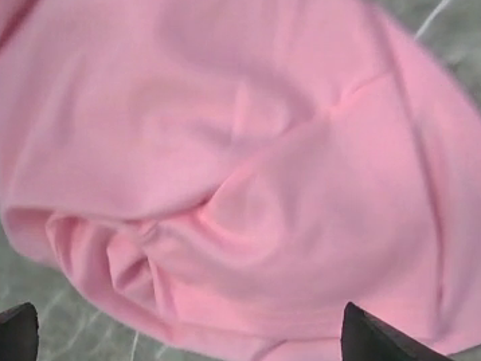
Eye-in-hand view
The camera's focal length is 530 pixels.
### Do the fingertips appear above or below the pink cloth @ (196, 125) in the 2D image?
Below.

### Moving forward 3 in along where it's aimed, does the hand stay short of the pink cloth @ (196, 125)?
Yes.

